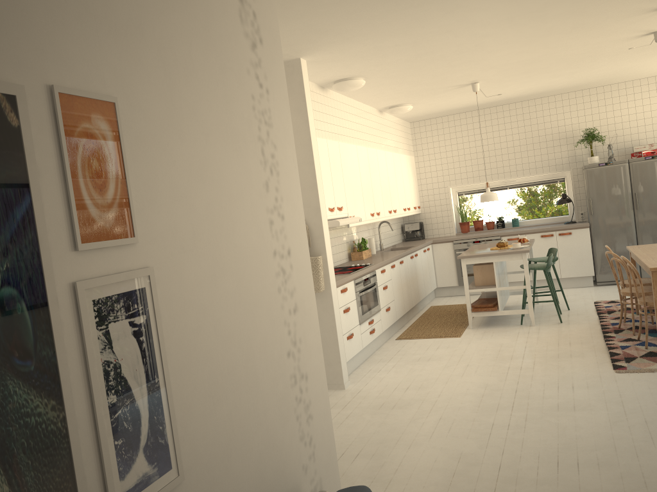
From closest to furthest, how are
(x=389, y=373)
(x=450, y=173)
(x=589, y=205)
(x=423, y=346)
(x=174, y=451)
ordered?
(x=174, y=451) < (x=389, y=373) < (x=423, y=346) < (x=589, y=205) < (x=450, y=173)

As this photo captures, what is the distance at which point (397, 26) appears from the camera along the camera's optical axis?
4.37 m

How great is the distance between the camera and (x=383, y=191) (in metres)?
7.70

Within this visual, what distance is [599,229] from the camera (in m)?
8.14

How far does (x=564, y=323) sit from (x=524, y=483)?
12.2ft

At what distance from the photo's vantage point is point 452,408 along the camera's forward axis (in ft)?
13.8

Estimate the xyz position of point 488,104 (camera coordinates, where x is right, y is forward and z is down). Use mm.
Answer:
(2461, 8747, -2111)

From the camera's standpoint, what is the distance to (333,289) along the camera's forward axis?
5.00 meters

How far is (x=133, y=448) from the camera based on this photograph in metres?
1.05

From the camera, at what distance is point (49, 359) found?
35.6 inches

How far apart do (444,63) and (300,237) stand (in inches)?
176

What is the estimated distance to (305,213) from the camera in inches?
196

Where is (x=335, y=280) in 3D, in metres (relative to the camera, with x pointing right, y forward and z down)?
(0.06, 5.05, 0.35)

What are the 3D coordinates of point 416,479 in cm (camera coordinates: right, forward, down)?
(49, 318, 133)

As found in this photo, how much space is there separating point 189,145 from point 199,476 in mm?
741

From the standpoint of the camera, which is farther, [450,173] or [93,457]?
[450,173]

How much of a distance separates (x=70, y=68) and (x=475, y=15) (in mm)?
3940

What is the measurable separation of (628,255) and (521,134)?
240 centimetres

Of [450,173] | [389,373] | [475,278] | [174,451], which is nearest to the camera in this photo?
[174,451]

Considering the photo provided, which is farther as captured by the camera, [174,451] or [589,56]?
[589,56]

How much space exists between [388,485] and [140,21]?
276cm

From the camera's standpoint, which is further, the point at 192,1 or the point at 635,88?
the point at 635,88

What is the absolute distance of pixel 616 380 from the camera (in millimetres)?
4315
